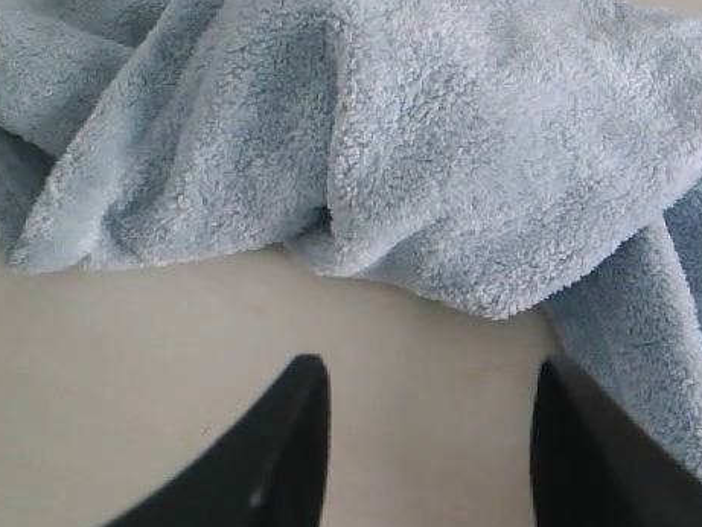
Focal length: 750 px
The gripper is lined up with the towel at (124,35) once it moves 0.123 meters left and 0.031 meters up.
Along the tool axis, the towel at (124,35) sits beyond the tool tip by 0.205 meters.
